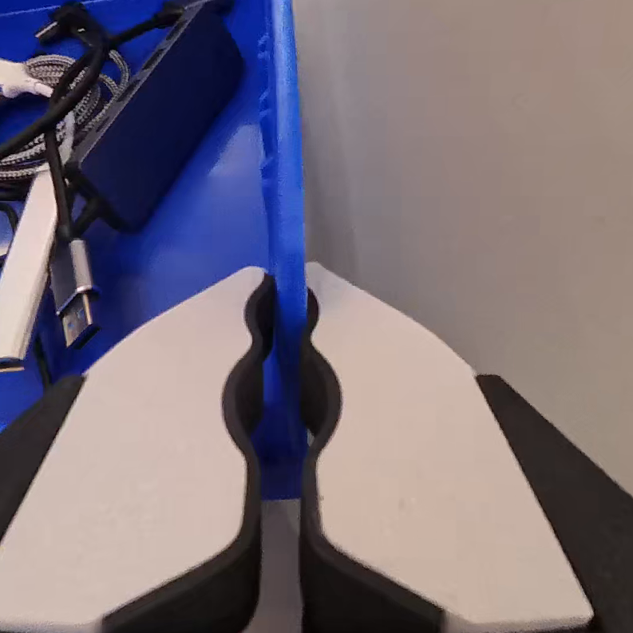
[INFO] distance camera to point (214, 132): 0.264 metres
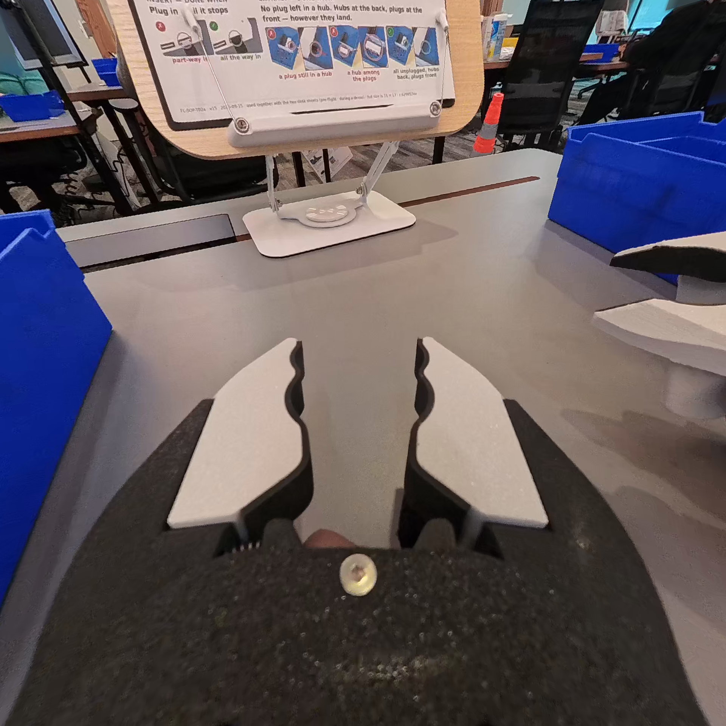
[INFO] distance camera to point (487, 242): 0.387 metres
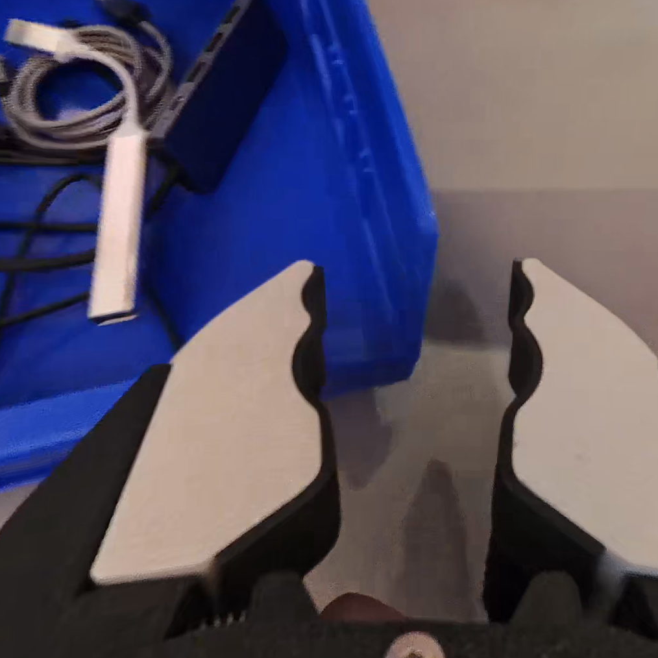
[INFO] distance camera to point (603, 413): 0.076 metres
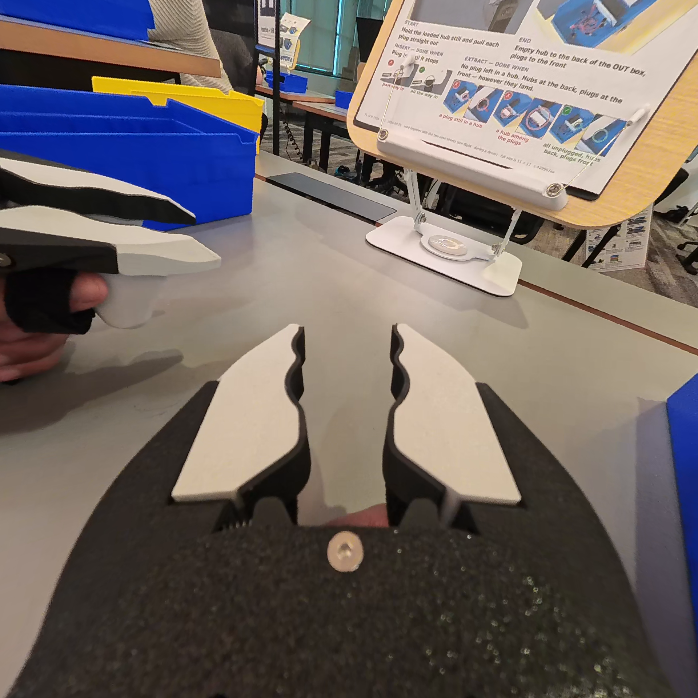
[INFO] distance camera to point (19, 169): 0.152 metres
